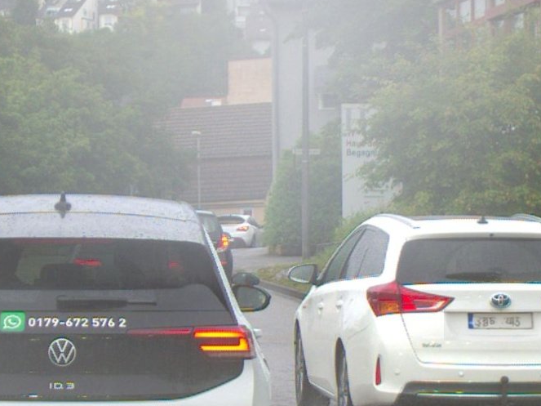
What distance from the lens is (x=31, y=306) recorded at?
1084cm

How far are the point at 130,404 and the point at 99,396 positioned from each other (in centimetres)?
17

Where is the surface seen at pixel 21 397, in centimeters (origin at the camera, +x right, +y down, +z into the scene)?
(-96, 75, 1077)

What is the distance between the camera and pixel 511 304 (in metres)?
16.9

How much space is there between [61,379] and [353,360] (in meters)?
8.06

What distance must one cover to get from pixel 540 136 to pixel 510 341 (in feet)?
78.6

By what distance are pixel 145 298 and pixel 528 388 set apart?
630 cm

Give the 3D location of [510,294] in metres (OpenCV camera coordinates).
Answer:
(1.44, 0.55, 16.93)

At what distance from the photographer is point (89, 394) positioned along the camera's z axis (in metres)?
10.8

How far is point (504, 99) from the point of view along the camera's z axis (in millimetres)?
40224

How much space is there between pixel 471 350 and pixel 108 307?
20.5 feet

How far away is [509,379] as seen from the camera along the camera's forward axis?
660 inches

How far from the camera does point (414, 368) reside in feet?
55.4

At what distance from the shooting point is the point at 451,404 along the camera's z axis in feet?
55.2

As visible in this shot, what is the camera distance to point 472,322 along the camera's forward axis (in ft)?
55.3

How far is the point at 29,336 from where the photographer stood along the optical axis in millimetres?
10862

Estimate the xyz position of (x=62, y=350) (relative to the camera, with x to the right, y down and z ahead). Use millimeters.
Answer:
(-801, 564, 10756)
